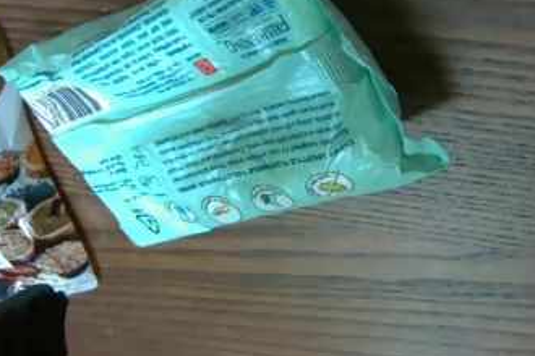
how much left or right till im lined up with the mint-green packet
(A) 32mm to the right
(B) 32mm to the left
B
quick one: wrist camera frame, up or down for the fingers to point at the mint-green packet
(A) down
(B) up
B
How far forward along the gripper's axis does the mint-green packet sit relative to the gripper's fingertips?
(A) 56mm
(B) 90mm
A
